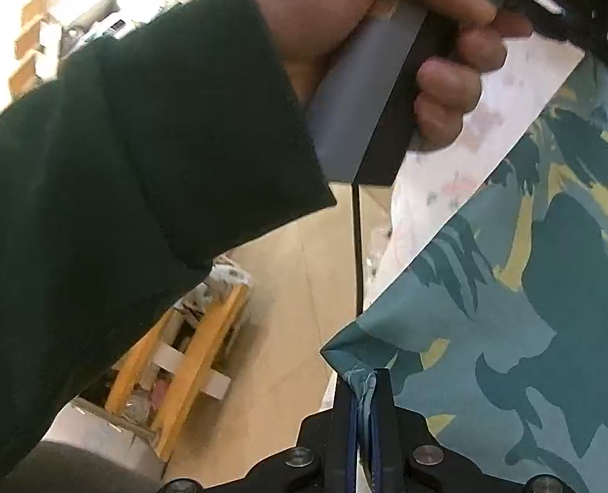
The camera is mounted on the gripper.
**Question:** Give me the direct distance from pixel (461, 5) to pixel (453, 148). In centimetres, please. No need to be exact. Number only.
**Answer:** 30

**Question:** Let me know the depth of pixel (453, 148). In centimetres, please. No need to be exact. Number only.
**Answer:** 39

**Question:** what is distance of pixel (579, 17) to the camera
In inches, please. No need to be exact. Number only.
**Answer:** 5

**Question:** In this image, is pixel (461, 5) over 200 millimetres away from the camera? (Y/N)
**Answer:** N

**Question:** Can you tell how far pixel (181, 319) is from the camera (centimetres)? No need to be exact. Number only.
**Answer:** 166

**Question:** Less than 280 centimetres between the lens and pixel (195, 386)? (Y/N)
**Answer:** Y

